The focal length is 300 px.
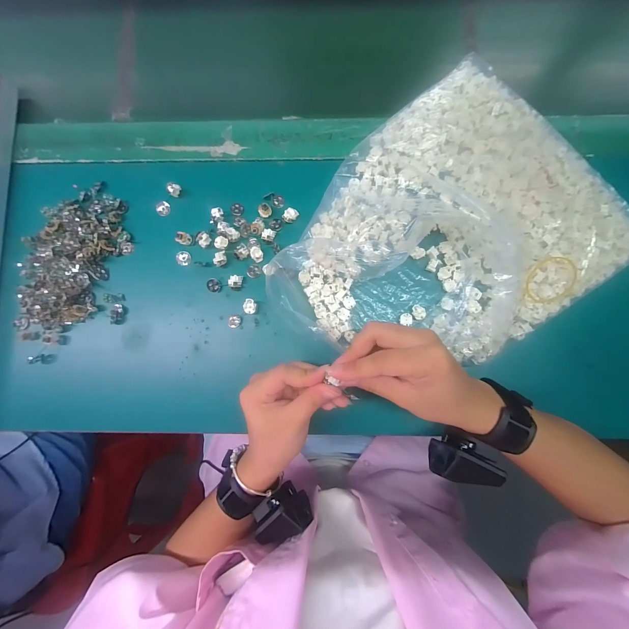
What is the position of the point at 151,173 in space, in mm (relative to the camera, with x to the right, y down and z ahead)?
(-190, -164, 345)

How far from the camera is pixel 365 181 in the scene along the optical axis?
1.080 feet

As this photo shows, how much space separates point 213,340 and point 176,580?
0.703 ft

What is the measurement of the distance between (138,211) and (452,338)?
0.375 metres

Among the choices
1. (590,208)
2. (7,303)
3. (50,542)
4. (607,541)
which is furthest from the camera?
(50,542)

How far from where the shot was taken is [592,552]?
242 mm

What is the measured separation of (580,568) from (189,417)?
1.224ft

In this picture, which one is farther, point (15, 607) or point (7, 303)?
point (15, 607)

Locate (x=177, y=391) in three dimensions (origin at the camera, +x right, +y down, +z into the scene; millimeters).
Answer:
(-148, 83, 321)

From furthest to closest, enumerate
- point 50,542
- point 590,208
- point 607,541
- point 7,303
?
point 50,542
point 7,303
point 590,208
point 607,541

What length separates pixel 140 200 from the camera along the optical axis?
0.343m

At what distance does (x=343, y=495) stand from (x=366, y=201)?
1.046ft

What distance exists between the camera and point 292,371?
0.798ft

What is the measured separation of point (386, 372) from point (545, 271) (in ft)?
0.704

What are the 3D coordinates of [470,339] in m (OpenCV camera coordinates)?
(0.162, 0.026, 0.307)

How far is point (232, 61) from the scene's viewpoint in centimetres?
51.4

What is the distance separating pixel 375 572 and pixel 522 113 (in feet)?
1.530

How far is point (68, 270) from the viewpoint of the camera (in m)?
0.317

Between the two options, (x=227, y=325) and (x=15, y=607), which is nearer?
(x=227, y=325)

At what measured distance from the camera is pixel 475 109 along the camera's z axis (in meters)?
0.314

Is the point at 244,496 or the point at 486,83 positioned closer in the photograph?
the point at 244,496

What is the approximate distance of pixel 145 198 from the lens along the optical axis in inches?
13.48

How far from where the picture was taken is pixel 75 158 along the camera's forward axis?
0.350 metres
